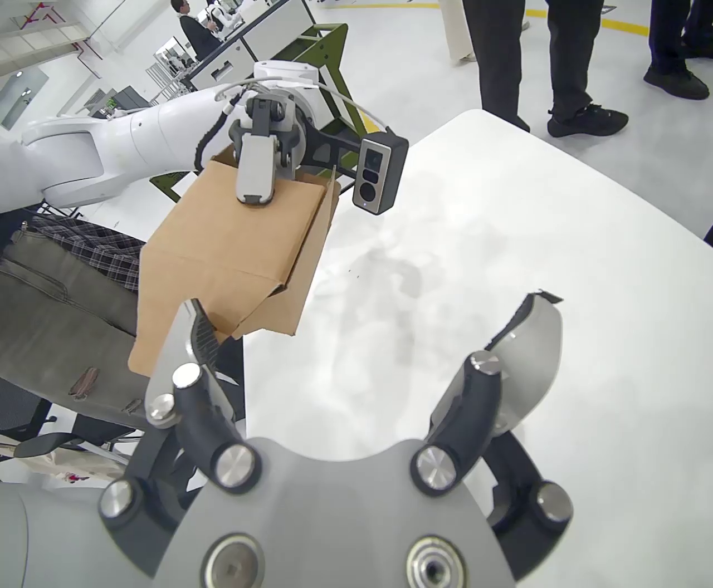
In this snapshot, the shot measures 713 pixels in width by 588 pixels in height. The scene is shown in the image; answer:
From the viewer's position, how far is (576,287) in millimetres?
273

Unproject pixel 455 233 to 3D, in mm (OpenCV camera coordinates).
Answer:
(158, -70, 380)

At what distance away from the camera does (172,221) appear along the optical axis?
144 millimetres

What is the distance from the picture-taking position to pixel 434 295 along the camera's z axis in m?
0.35

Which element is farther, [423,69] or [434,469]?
[423,69]

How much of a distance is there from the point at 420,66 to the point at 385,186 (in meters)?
2.30

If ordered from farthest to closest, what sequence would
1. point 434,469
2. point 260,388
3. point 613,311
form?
point 260,388, point 613,311, point 434,469

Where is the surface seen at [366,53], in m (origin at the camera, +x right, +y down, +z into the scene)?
(0.197, -2.238, 2.485)

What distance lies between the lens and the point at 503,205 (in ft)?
1.19

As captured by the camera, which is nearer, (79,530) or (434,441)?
(434,441)

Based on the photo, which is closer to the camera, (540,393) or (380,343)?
(540,393)

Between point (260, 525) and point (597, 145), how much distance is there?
1.52 metres

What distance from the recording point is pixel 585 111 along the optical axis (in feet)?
3.21

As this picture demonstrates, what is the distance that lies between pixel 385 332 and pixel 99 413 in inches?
26.09

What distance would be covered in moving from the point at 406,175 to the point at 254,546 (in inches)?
20.61

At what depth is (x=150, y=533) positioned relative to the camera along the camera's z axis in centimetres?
5.3

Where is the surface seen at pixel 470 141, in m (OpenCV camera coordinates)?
(0.218, -0.246, 0.451)

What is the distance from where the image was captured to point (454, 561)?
0.04 metres

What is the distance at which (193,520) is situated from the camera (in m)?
0.05

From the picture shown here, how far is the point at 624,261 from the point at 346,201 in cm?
43.8

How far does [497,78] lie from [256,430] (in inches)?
47.26

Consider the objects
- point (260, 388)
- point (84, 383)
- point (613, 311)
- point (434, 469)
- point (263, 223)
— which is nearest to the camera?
point (434, 469)

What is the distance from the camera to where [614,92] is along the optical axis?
1.05 meters
